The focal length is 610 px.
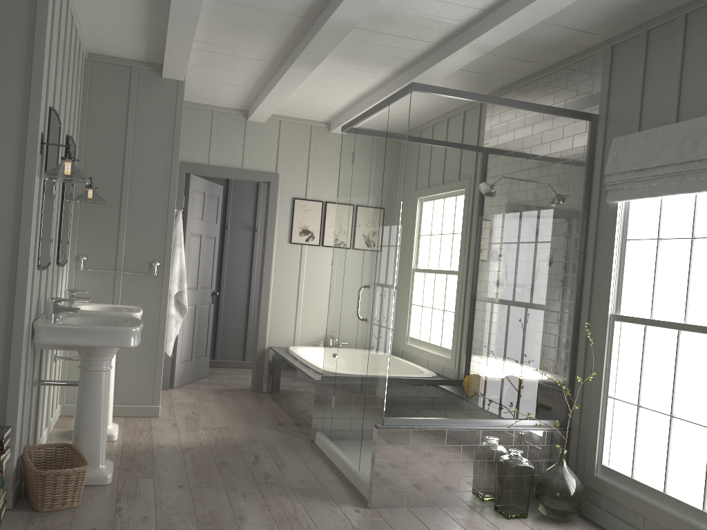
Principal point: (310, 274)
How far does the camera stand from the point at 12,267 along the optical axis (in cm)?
295

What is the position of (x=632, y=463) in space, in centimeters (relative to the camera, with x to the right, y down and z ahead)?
(170, 100, 323)

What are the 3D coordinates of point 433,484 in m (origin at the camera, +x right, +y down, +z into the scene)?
(0.69, 1.19, 3.44)

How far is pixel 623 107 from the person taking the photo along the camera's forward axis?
3.46 meters

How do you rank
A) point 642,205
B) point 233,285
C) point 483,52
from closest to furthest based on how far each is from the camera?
point 642,205 < point 483,52 < point 233,285

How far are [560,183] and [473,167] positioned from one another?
59 cm

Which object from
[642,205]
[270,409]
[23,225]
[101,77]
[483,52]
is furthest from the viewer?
[270,409]

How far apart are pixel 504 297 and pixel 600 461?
1051 mm

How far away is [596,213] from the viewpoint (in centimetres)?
359

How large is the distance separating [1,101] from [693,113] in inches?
132

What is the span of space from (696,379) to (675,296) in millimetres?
433

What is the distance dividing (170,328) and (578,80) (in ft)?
11.4

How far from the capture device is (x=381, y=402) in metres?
3.45

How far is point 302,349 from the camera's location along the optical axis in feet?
19.6

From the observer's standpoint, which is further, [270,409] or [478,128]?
[270,409]

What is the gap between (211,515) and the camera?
3102 mm

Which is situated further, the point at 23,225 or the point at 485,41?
the point at 485,41

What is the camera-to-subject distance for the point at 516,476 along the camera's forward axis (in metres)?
3.35

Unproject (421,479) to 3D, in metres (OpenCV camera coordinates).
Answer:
(0.62, 1.15, 3.42)

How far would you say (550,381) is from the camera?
3675mm

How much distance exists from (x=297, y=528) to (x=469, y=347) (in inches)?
54.4

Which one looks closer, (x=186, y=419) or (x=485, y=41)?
(x=485, y=41)

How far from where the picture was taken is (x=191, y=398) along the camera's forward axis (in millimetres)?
5613
